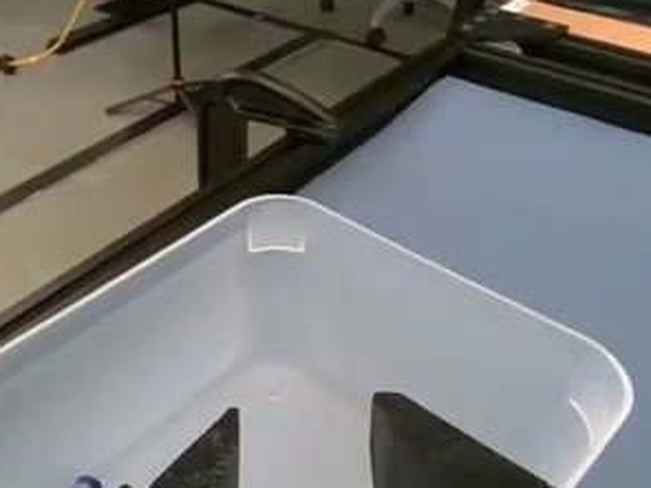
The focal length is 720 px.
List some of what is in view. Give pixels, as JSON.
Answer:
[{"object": "clear plastic tray", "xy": [438, 343]}]

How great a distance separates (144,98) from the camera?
2.298 m

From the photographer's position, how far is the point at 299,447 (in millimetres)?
236

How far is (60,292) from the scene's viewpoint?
0.260m

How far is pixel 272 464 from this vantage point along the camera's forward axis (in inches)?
9.04

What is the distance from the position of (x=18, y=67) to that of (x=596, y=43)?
92.83 inches

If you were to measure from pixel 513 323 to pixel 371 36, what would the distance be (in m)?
2.661

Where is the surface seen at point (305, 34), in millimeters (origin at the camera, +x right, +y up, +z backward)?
(-88, 788, -2793)

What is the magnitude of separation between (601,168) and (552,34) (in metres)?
0.145

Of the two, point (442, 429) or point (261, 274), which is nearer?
point (442, 429)

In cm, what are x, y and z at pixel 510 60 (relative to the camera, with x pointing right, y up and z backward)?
(11.2, 11.2, -47.4)

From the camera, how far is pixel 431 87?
46.5cm

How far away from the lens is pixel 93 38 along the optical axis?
2.656 meters

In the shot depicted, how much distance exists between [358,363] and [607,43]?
351 mm

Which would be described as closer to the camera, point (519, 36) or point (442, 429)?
point (442, 429)

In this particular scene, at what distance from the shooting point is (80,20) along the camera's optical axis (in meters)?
2.770

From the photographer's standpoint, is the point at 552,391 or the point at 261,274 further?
the point at 261,274

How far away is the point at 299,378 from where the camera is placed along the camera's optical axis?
25.8 cm
